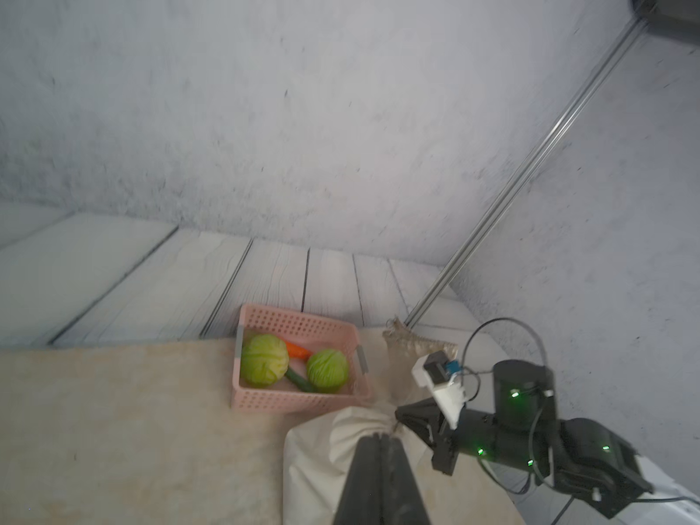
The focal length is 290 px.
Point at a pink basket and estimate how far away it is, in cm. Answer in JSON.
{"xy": [315, 332], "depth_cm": 75.4}
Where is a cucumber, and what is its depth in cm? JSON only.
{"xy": [297, 379], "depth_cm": 64.3}
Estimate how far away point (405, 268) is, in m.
0.924
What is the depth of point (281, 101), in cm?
45.6
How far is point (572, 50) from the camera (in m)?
0.657
